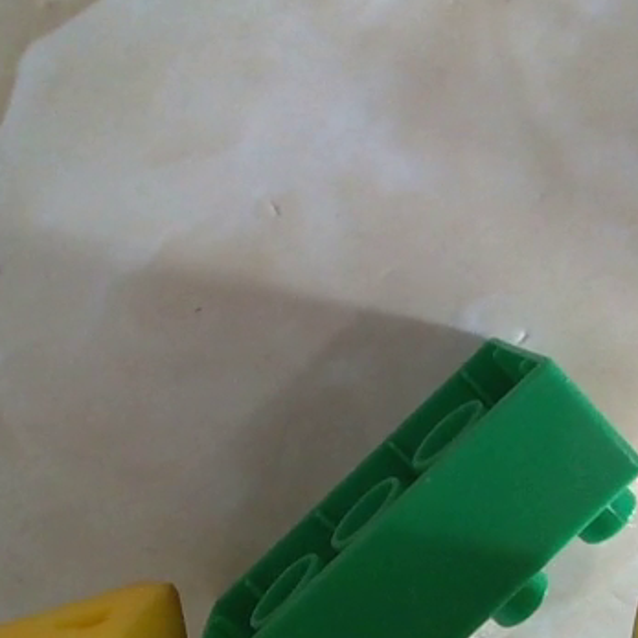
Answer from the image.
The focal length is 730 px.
The gripper should point straight at the green brick @ (407, 583). How far must it move in each in-plane direction? Answer in inches. Format: JSON Use signs: + is left and up.
Answer:
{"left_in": 0.0, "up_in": 0.4}
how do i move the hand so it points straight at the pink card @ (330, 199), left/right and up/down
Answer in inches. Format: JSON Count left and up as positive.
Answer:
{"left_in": null, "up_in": null}
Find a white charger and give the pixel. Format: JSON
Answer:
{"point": null}
